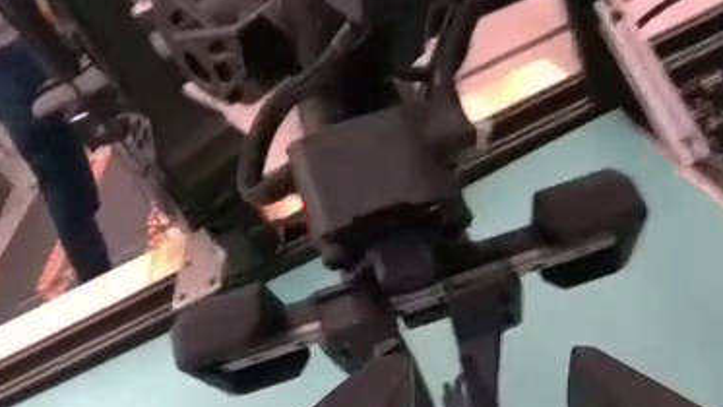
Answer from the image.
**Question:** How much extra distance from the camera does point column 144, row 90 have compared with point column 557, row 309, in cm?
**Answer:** approx. 8.9 cm

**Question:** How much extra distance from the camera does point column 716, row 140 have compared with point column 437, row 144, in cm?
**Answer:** approx. 38.4 cm

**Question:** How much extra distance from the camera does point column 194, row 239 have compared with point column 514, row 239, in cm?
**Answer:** approx. 43.2 cm

